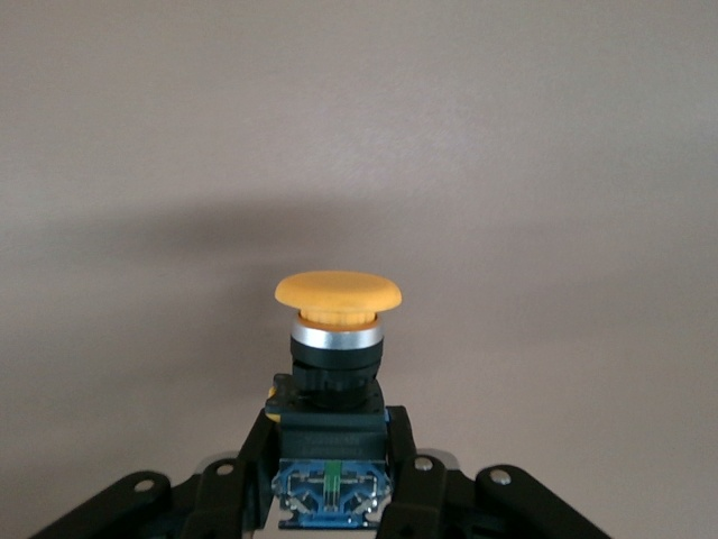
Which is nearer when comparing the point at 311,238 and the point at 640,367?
the point at 311,238

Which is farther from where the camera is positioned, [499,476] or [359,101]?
[359,101]

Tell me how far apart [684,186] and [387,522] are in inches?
11.66

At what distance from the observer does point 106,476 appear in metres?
0.273

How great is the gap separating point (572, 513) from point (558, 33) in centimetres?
25.7

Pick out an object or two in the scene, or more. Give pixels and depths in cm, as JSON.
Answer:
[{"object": "button", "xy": [337, 337], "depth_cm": 13.6}]

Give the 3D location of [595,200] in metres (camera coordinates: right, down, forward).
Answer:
(0.147, -0.045, 0.272)

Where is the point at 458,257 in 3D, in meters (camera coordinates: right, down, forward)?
(0.060, -0.008, 0.270)

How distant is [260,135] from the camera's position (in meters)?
0.246

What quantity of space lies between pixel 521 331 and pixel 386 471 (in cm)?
17.5

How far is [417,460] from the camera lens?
118 mm

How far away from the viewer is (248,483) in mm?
117

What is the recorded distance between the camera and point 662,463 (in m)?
0.314

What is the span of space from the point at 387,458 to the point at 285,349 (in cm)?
14.4

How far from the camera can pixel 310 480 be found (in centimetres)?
13.5

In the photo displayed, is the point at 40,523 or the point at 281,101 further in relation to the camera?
the point at 40,523

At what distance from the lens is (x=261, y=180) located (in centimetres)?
25.0

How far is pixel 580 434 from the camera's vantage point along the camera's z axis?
30.2 centimetres
